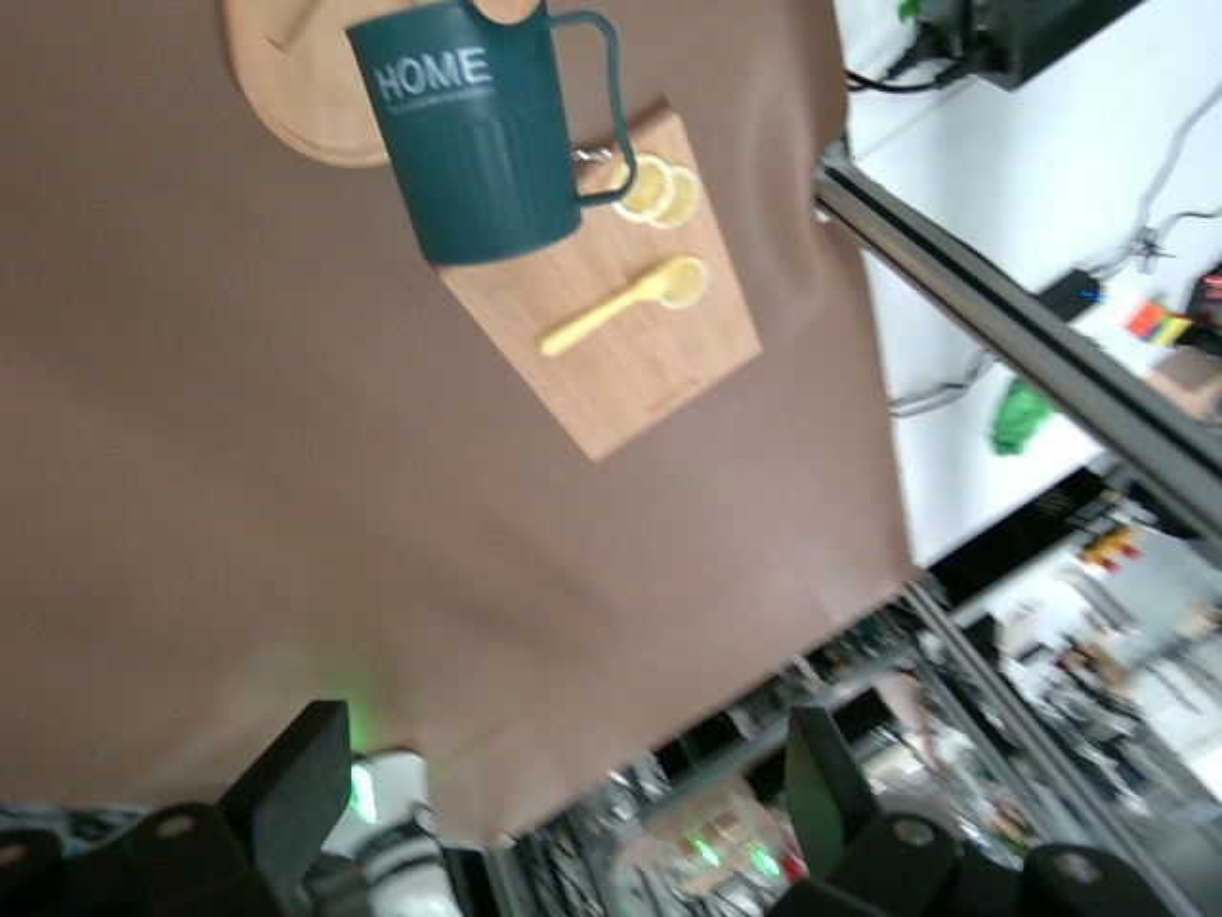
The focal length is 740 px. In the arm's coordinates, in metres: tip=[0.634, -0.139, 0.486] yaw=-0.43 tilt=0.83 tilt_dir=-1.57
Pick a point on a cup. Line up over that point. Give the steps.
Cup: at (464, 86)
Where the gripper would land: (268, 62)
Error right in the picture ≈ 0.057 m
Error up in the picture ≈ 0.057 m (measured parallel to the ground, though from here the point appears below the landing spot)
Picture right, in the arm's axes = (cos(yaw), sin(yaw)) = (cos(-0.43), sin(-0.43)) = (0.909, -0.417)
Picture up, in the arm's axes = (-sin(yaw), cos(yaw)) = (0.417, 0.909)
Move = error right · picture right + error up · picture up = 0.057 · (0.909, -0.417) + 0.057 · (0.417, 0.909) = (0.076, 0.028) m
Goal = tip + move = (0.634, -0.139) + (0.076, 0.028) = (0.710, -0.111) m
Length of the move = √(0.076² + 0.028²) = 0.081 m
Lined up before moving (within 0.02 m)? 0.081 ≥ 0.02, so no
